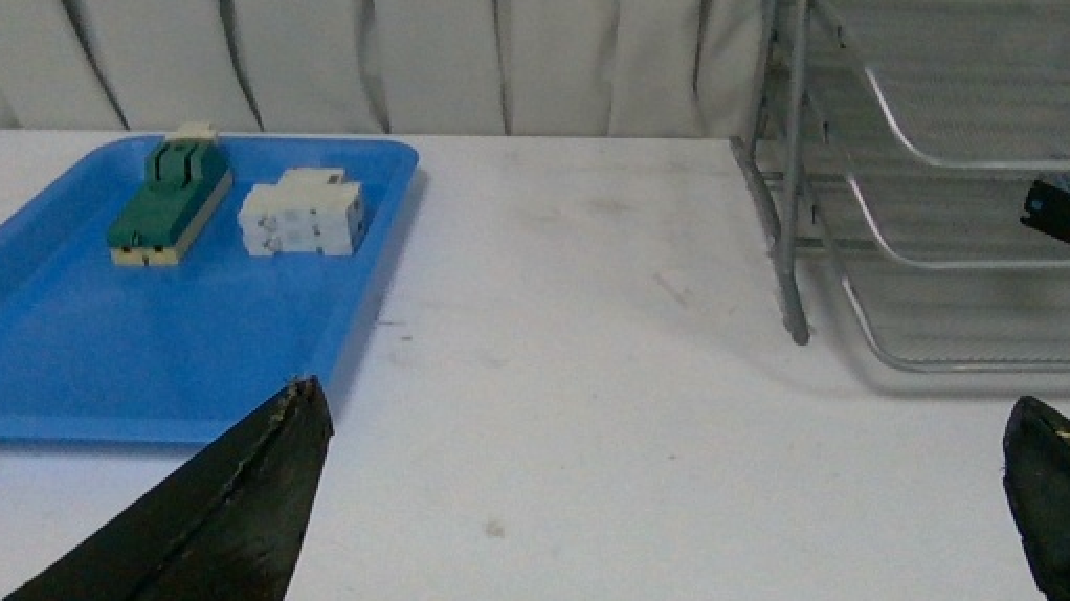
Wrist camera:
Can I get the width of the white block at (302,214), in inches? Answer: 3.3 inches.
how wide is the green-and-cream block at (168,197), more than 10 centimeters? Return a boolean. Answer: False
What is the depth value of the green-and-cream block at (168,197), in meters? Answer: 0.607 meters.
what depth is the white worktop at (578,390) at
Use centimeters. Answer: 48.5 centimeters.
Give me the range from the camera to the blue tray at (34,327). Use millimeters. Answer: 529 millimeters.
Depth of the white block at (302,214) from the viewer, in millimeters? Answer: 583 millimeters.
